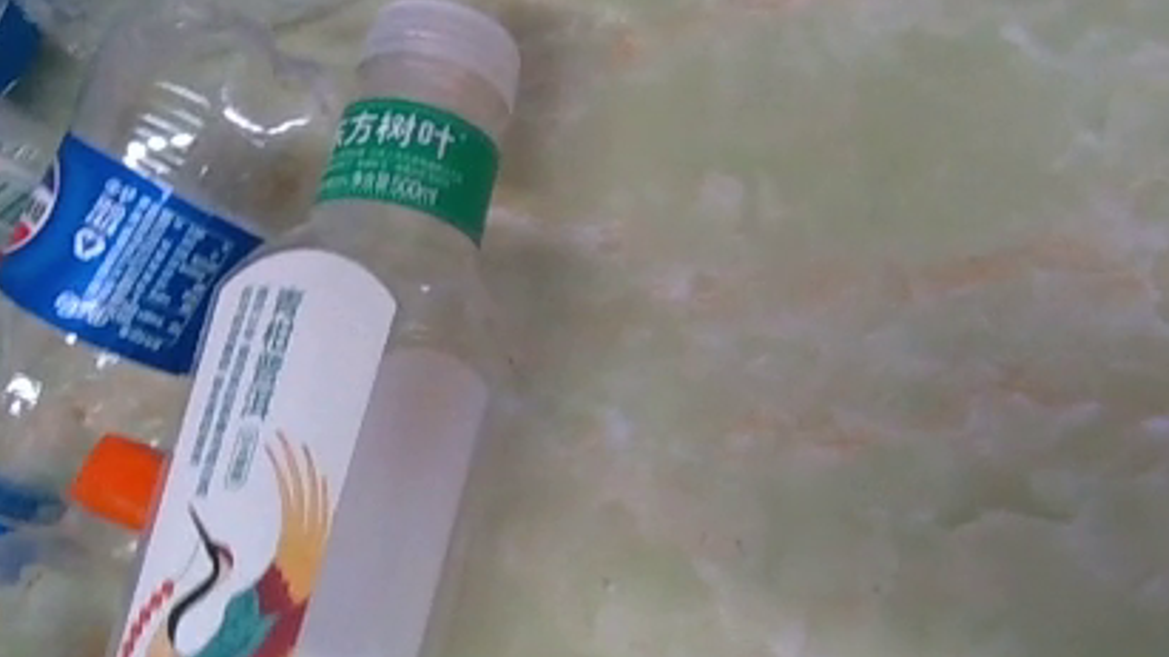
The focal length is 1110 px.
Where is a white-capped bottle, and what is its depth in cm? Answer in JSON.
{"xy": [297, 553], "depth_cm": 21.9}
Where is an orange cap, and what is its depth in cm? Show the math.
Position in the image: (115, 487)
Edge pixels: (104, 519), (134, 442)
Apparent size = sqrt((134 - 104)^2 + (519 - 442)^2) = 83 px
True size: about 1.9 cm
Distance = focal length * true size / apparent size = 1110 * 1.9 / 83 = 25.4 cm
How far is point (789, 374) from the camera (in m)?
0.28
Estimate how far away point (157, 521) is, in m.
0.23
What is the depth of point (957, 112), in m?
0.29
